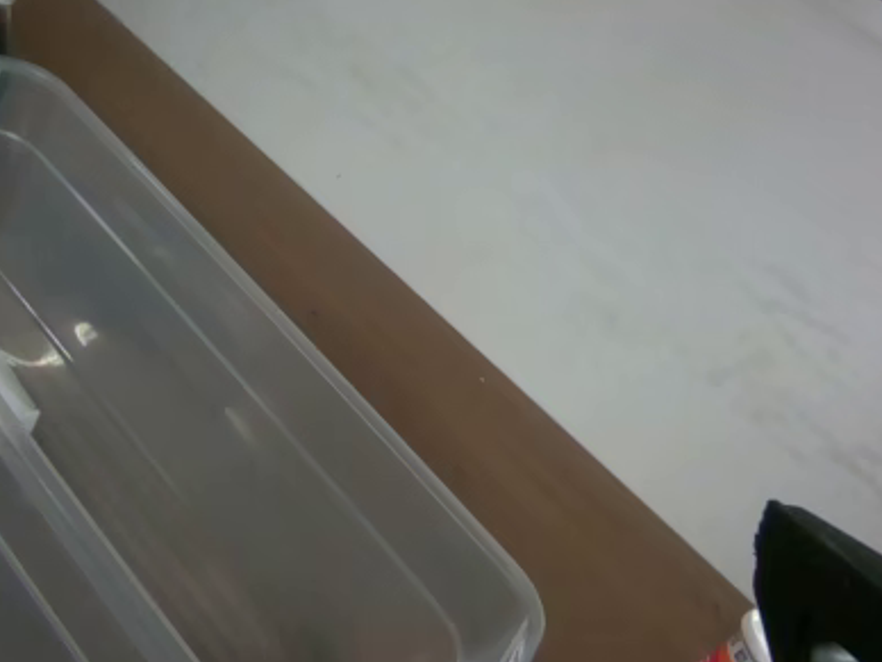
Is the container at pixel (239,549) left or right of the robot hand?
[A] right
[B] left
B
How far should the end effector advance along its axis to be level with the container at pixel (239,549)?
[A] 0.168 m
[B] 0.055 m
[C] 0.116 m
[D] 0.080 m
A
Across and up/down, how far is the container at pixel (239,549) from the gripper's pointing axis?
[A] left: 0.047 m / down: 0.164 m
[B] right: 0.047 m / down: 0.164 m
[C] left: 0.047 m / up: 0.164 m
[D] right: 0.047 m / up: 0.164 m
A
